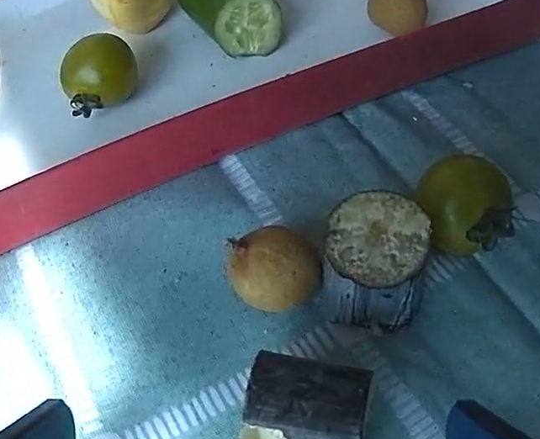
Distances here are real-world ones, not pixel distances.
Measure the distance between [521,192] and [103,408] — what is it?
6.92 inches

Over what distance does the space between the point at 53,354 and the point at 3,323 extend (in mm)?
26

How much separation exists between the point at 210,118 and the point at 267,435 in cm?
12.2

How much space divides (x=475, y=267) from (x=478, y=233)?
0.023 m

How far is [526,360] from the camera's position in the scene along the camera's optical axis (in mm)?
192

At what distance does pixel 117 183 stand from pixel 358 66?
10.6 cm

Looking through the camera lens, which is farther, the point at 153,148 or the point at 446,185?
the point at 153,148

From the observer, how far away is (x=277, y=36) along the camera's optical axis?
291mm

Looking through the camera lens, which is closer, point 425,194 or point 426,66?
point 425,194

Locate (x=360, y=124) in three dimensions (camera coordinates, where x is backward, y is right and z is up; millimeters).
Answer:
(-264, 38, 41)

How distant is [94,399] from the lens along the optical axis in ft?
0.648

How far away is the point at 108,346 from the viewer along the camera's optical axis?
0.209 m

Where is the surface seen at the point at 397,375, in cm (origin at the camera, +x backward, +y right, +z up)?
(-19.5, 4.1, -5.0)

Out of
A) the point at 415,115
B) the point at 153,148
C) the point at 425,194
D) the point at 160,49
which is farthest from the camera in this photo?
the point at 160,49

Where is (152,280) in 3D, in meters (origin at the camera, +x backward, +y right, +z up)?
(-0.225, -0.043, -0.022)

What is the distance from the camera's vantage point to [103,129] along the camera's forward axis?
10.77 inches

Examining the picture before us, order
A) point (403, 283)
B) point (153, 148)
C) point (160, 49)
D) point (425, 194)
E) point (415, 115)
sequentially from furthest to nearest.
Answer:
point (160, 49)
point (415, 115)
point (153, 148)
point (425, 194)
point (403, 283)

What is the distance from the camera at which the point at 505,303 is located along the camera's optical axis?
0.206 meters

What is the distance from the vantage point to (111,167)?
22.8 centimetres

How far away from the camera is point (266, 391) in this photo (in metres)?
0.161

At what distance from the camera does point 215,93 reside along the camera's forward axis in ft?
0.919

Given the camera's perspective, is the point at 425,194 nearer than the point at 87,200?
Yes

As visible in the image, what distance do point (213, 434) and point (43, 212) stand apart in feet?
0.350
